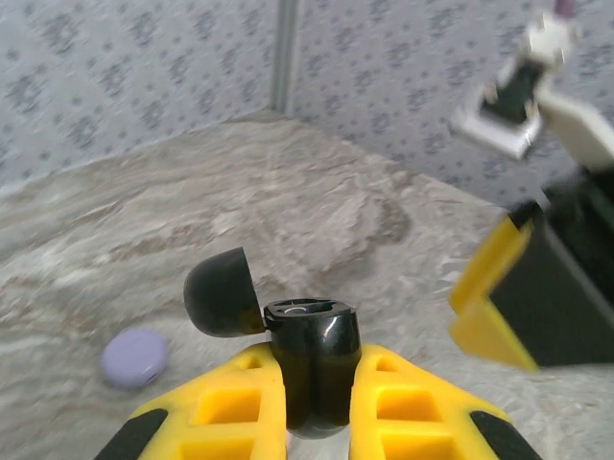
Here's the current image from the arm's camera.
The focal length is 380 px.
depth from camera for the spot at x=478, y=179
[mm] 668 millimeters
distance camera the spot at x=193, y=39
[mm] 611 millimeters
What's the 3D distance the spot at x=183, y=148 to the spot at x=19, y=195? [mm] 233 millimeters
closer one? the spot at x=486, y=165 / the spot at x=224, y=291 the spot at x=224, y=291
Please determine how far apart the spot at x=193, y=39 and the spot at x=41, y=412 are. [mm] 559 millimeters
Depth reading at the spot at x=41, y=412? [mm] 271 millimeters
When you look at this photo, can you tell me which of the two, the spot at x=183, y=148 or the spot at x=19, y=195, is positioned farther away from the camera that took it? the spot at x=183, y=148
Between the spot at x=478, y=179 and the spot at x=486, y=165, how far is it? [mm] 31 millimeters
